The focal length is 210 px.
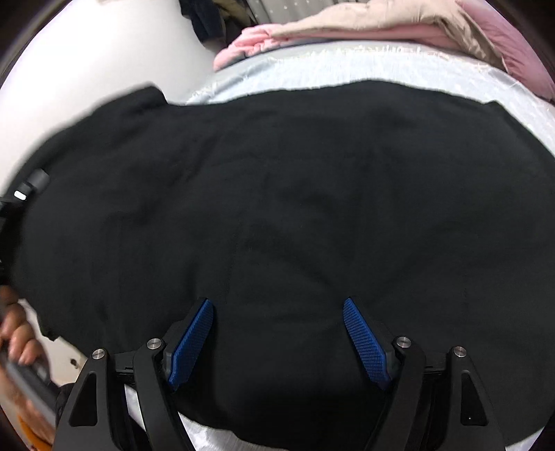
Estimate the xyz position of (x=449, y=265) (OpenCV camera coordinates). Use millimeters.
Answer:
(99, 14, 95)

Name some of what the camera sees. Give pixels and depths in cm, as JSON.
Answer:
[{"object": "large black garment", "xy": [278, 190], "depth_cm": 14.1}, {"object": "pale bedsheet", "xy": [347, 68], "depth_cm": 28.6}]

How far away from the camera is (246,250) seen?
0.422 feet

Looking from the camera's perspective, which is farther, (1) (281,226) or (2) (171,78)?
(2) (171,78)

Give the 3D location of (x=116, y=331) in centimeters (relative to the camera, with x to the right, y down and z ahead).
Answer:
(-12.2, 6.7, 11.5)

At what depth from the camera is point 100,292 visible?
0.421 ft

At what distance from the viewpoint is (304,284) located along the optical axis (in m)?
0.115

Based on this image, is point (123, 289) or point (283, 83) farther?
point (283, 83)

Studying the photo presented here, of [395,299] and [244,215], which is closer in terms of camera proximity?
[395,299]

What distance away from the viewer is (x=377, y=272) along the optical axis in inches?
4.29

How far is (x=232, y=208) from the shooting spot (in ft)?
0.468

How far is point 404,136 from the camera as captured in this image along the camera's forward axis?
13.7cm

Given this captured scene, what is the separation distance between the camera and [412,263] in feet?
0.340

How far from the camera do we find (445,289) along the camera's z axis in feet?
0.296

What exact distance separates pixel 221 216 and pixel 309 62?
1.531ft

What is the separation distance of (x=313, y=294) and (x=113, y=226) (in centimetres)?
17.7

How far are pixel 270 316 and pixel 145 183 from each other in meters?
0.164

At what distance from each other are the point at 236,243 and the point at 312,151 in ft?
0.293
